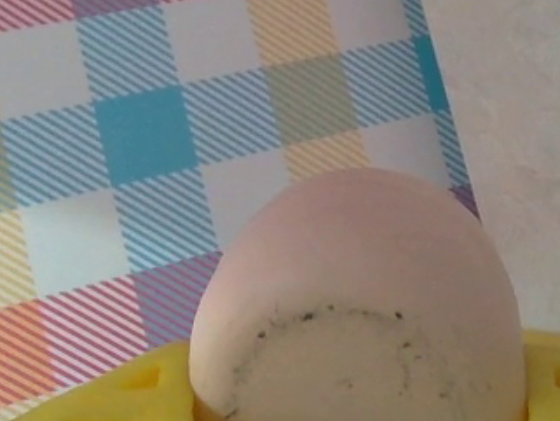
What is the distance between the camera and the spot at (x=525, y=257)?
59.5 centimetres.
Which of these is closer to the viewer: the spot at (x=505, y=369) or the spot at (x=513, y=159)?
The spot at (x=505, y=369).
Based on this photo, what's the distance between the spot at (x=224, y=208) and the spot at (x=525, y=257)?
30.1 centimetres.
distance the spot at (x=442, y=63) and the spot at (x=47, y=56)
39.3 centimetres.
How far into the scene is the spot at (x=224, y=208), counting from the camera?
71.3 centimetres.
